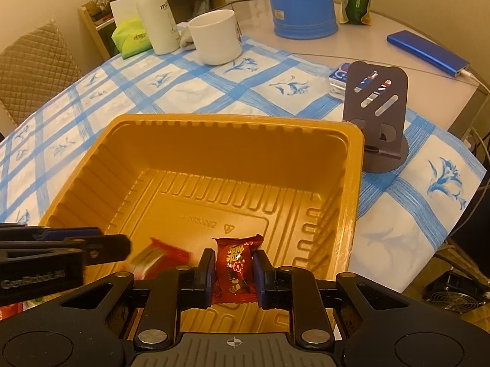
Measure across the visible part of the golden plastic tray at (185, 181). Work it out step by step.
Real span ≈ 12.9 cm
Edges: (193, 254), (213, 115)
Apparent span = √((213 − 193)² + (254 − 115)²) = 140 px
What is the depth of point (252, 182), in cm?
27.7
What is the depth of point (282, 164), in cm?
24.7
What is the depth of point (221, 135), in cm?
25.5
